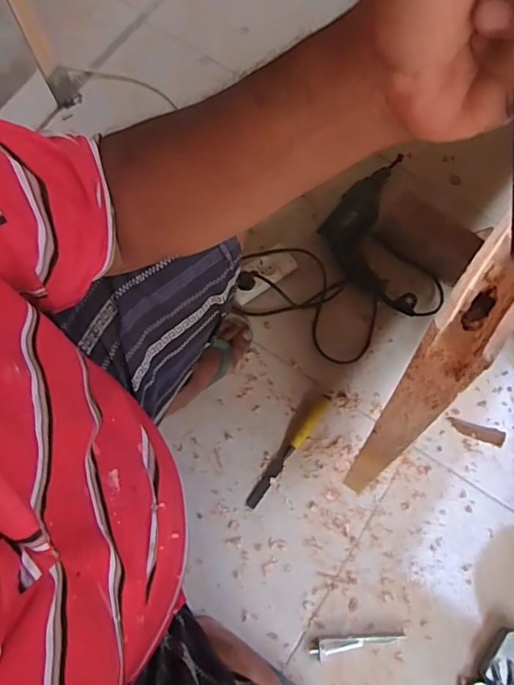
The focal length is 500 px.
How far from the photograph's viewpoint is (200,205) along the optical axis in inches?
13.14

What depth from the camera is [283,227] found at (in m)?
1.055

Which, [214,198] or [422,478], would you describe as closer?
[214,198]

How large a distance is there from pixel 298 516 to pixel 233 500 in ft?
0.384

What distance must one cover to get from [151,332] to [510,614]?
78.4 centimetres

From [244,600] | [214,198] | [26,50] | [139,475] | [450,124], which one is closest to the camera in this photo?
[450,124]

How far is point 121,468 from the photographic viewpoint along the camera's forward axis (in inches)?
16.15

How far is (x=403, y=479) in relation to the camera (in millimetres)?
902

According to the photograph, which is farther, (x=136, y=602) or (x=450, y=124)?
(x=136, y=602)

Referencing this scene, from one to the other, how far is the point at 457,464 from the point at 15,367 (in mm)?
819

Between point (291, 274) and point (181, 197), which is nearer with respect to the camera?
point (181, 197)

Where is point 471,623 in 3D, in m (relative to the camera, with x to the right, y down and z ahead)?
(0.359, 0.469, 0.834)

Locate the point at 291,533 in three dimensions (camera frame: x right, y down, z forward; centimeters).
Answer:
(6.0, 33.2, 86.7)

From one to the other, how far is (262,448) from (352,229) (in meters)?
0.447

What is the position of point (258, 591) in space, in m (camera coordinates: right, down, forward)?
(0.003, 0.420, 0.842)

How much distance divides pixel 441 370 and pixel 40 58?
1.076 metres

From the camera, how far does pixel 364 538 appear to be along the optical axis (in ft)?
2.881

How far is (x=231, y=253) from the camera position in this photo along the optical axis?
1.629 feet

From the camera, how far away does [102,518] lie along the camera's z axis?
36.7cm

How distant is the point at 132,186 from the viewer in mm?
339

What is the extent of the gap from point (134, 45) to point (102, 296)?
3.293 ft

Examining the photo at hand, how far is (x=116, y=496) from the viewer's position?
39.0 cm

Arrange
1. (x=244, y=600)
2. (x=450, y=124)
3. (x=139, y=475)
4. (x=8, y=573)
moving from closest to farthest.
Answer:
1. (x=450, y=124)
2. (x=8, y=573)
3. (x=139, y=475)
4. (x=244, y=600)
